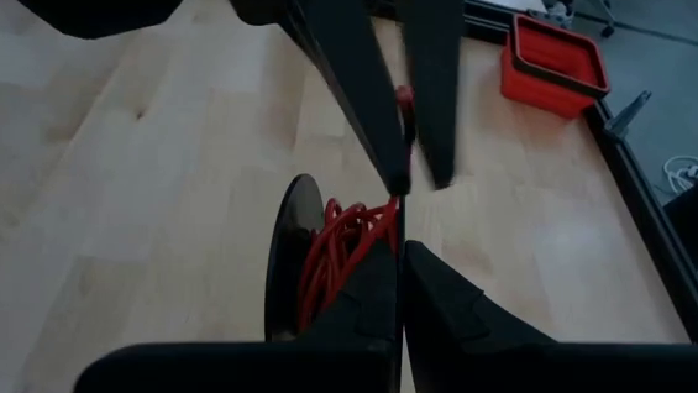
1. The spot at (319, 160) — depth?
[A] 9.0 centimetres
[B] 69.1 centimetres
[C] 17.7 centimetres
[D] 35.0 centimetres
D
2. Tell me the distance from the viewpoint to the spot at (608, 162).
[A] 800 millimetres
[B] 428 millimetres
B
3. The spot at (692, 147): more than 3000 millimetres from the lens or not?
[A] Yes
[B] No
B
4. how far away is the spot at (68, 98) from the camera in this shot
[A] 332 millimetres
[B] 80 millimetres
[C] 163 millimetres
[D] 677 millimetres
A
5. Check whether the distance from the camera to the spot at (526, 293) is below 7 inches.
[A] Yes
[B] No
B
